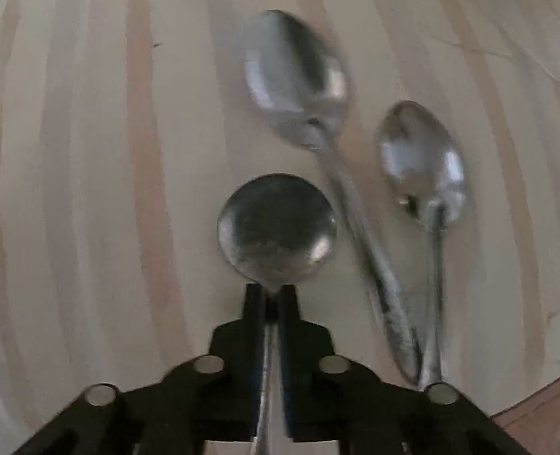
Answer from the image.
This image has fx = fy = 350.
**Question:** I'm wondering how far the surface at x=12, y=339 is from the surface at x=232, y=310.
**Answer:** Roughly 9.5 cm in a straight line.

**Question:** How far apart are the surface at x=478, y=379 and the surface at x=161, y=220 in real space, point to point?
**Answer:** ~13.9 cm

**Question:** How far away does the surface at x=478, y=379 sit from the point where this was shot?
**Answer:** 11.8 cm from the camera.

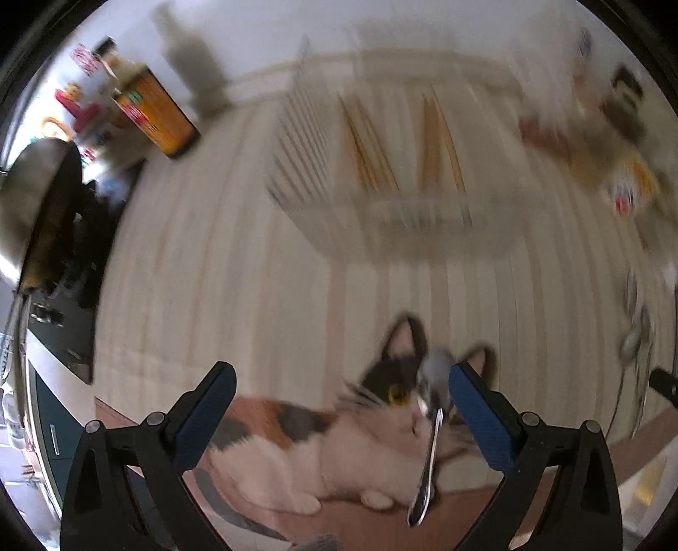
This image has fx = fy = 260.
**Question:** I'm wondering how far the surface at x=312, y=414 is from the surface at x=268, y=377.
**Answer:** Roughly 4.8 cm in a straight line.

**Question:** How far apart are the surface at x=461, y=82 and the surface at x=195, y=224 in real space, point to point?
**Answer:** ~39.7 cm

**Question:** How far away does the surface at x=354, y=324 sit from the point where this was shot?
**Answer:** 20.2 cm from the camera.

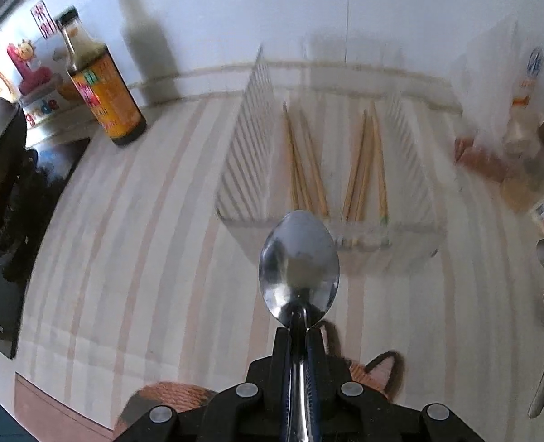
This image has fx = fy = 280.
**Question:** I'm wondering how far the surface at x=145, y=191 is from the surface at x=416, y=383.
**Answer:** Roughly 36.2 cm in a straight line.

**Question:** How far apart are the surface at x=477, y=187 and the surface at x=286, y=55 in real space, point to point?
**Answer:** ~30.5 cm

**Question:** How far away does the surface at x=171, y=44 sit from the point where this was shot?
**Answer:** 33.4 cm from the camera.

